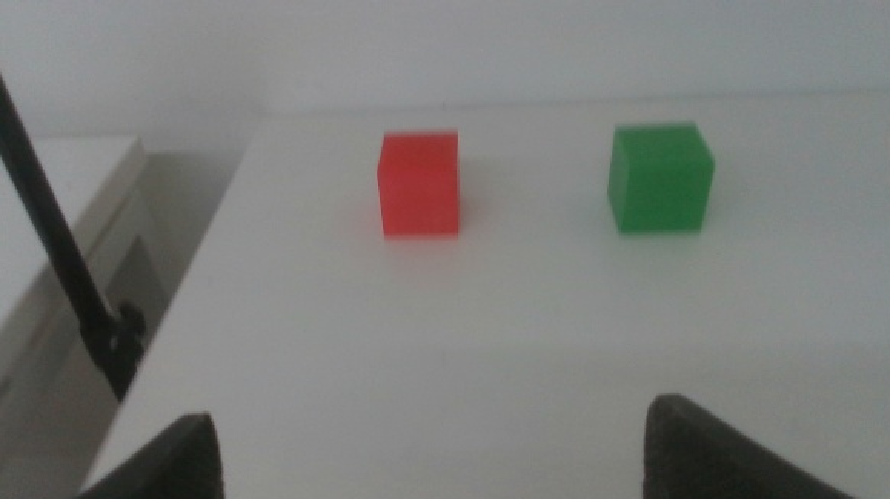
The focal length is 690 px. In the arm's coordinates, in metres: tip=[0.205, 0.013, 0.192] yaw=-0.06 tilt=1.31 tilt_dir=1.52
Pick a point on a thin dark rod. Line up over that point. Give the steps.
Thin dark rod: pixel (40, 208)
Going straight down, the gripper lands: below the image
Gap right in the image ~ -0.236 m
Gap up in the image ~ 0.288 m
Image right, in the arm's axes = (cos(yaw), sin(yaw)) = (cos(-0.06), sin(-0.06)) = (0.998, -0.060)
Image up, in the arm's axes = (-sin(yaw), cos(yaw)) = (0.060, 0.998)
Move = gap right * image right + gap up * image up = -0.236 * (0.998, -0.060) + 0.288 * (0.060, 0.998) = (-0.218, 0.302) m
New position = tip + move = (0.205, 0.013) + (-0.218, 0.302) = (-0.013, 0.315) m
Distance to move = sqrt((-0.218)**2 + 0.302**2) = 0.372 m
Lined up to begin with (within 0.02 m)? 0.372 >= 0.02, so no
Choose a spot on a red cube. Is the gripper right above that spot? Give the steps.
Red cube: pixel (417, 183)
Going straight down, the gripper lands: below the image
Gap right in the image ~ -0.009 m
Gap up in the image ~ 0.300 m
Image right, in the arm's axes = (cos(yaw), sin(yaw)) = (cos(-0.06), sin(-0.06)) = (0.998, -0.060)
Image up, in the arm's axes = (-sin(yaw), cos(yaw)) = (0.060, 0.998)
Move = gap right * image right + gap up * image up = -0.009 * (0.998, -0.060) + 0.300 * (0.060, 0.998) = (0.009, 0.300) m
New position = tip + move = (0.205, 0.013) + (0.009, 0.300) = (0.214, 0.313) m
Distance to move = sqrt(0.009**2 + 0.300**2) = 0.300 m
Lined up (within 0.02 m)? 0.300 >= 0.02, so no
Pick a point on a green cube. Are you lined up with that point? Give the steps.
Green cube: pixel (661, 178)
Going straight down, the gripper lands: below the image
Gap right in the image ~ 0.138 m
Gap up in the image ~ 0.290 m
Image right, in the arm's axes = (cos(yaw), sin(yaw)) = (cos(-0.06), sin(-0.06)) = (0.998, -0.060)
Image up, in the arm's axes = (-sin(yaw), cos(yaw)) = (0.060, 0.998)
Move = gap right * image right + gap up * image up = 0.138 * (0.998, -0.060) + 0.290 * (0.060, 0.998) = (0.155, 0.281) m
New position = tip + move = (0.205, 0.013) + (0.155, 0.281) = (0.360, 0.294) m
Distance to move = sqrt(0.155**2 + 0.281**2) = 0.321 m
Lined up (within 0.02 m)? 0.321 >= 0.02, so no
